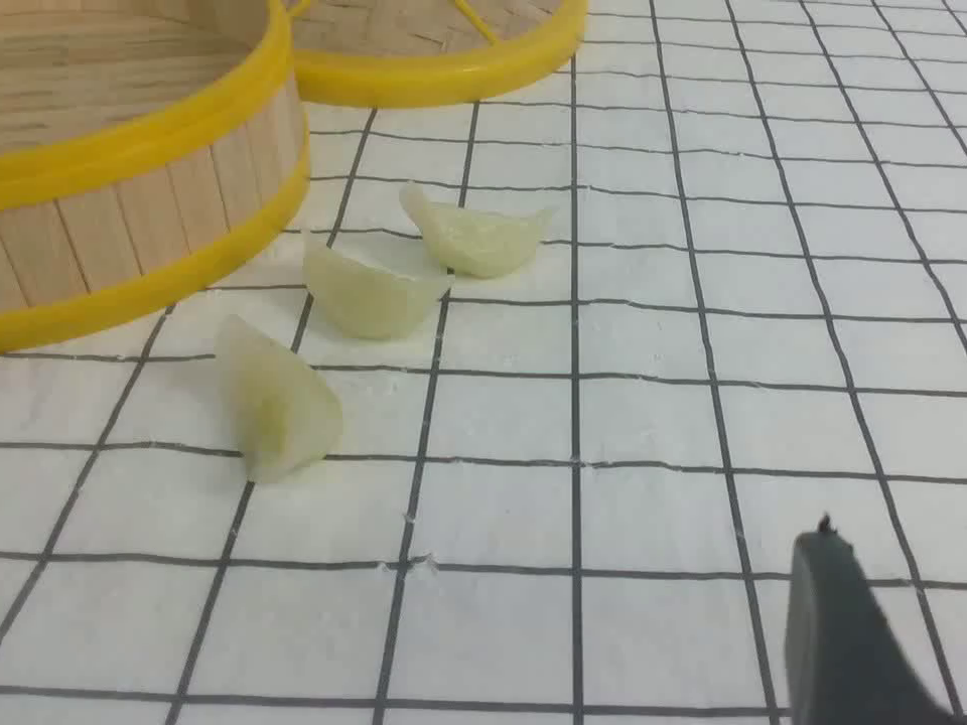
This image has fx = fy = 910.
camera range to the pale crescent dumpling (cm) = 27.0
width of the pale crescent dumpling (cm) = 3.3
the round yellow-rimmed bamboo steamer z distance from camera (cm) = 28.8
